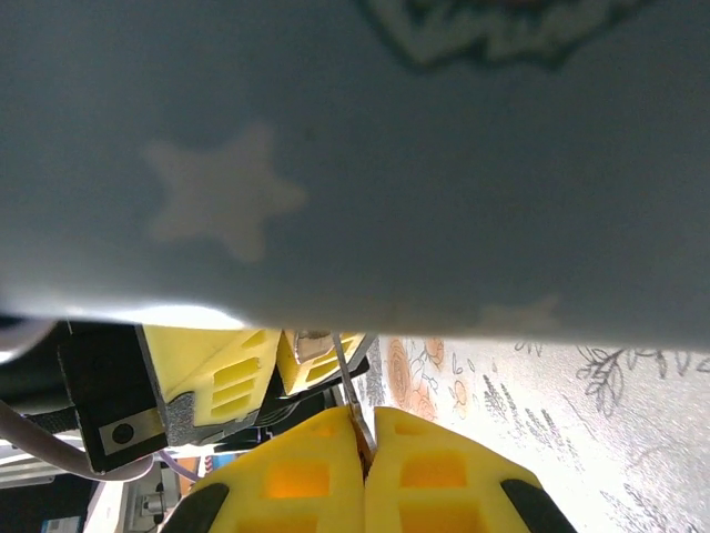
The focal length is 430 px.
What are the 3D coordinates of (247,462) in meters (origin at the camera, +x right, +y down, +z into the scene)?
(-0.018, 0.032, 0.069)

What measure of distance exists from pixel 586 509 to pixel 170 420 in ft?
0.309

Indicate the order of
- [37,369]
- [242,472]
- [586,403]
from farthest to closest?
1. [37,369]
2. [586,403]
3. [242,472]

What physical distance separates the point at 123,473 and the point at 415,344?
0.121 m

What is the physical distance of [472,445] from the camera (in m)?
0.072

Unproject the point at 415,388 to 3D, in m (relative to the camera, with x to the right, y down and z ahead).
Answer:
(0.026, 0.056, 0.199)

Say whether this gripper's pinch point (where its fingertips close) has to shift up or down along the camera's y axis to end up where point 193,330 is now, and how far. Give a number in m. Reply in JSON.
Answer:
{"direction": "up", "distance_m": 0.023}

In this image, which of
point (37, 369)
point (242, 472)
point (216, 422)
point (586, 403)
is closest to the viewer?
point (242, 472)

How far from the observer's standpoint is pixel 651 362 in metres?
0.074

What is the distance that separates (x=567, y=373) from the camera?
3.79 inches

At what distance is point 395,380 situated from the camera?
0.761ft

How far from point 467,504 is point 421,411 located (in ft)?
0.458

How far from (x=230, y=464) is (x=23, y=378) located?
0.543 ft

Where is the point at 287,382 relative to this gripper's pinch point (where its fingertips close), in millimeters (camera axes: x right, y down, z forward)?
(-22, -2, 32)

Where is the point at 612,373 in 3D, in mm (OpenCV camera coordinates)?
(49, 21, 83)

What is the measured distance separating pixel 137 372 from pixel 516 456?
4.64 inches

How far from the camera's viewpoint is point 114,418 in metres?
0.135

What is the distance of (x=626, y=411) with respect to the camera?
8.0cm

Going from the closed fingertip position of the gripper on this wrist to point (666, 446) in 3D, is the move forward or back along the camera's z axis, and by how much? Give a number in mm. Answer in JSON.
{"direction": "back", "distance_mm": 21}

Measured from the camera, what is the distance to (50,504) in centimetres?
86.9

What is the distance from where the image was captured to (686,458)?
6.9 centimetres

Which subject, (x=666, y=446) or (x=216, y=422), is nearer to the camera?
(x=666, y=446)

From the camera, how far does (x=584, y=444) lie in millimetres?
92

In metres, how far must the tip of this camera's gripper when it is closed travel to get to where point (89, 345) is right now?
0.095

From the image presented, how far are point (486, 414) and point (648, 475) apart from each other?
6.0 centimetres

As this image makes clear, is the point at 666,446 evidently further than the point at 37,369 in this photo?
No
